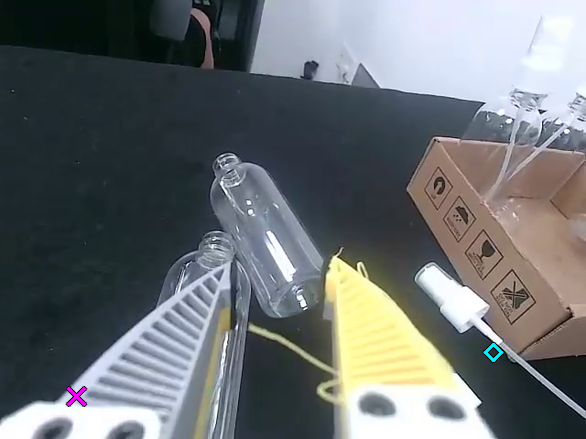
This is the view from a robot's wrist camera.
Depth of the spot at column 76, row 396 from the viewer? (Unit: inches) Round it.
Close to 3 in.
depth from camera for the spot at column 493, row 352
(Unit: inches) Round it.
That's 10 in.
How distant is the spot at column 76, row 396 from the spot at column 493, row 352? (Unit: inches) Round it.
Roughly 9 in in a straight line.
